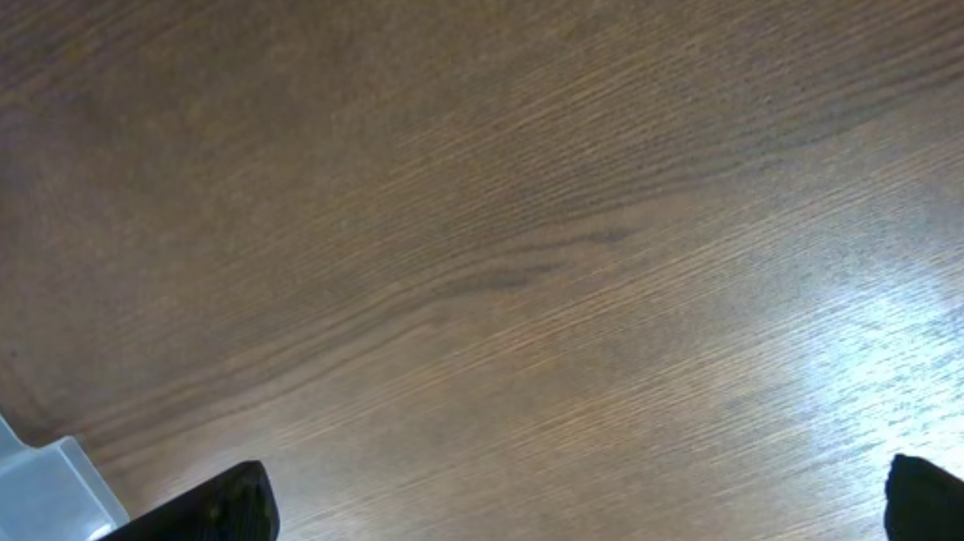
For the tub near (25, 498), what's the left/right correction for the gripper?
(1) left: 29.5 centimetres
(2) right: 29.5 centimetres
(1) left: 29.5 centimetres
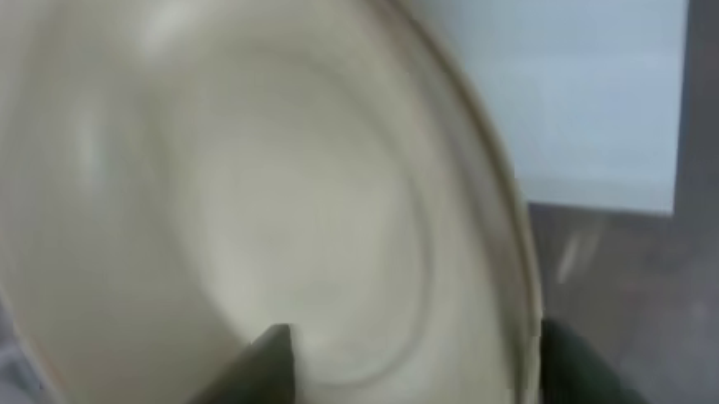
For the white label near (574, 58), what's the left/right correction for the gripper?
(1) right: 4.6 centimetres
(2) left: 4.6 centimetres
(1) right: 4.6 centimetres
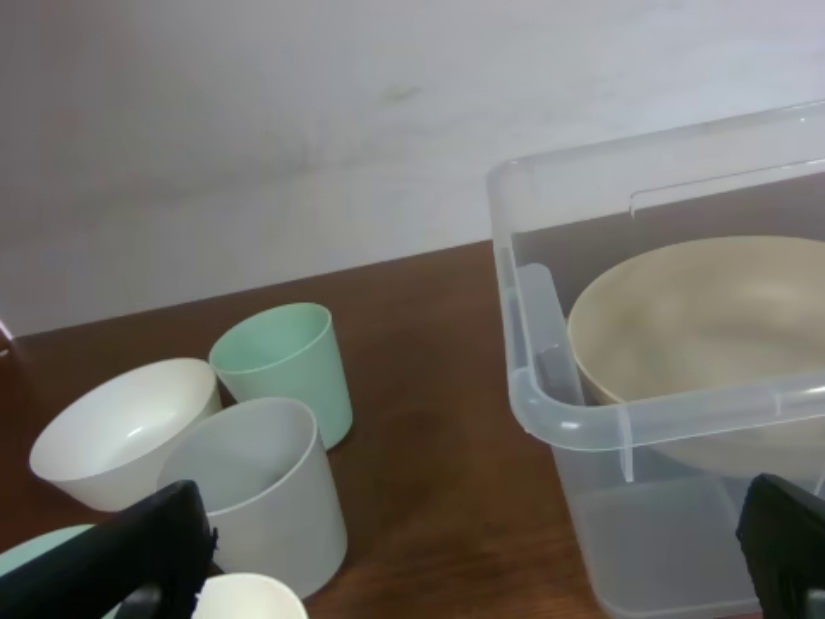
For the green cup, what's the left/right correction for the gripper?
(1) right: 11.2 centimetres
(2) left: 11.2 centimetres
(2) left: 11.2 centimetres
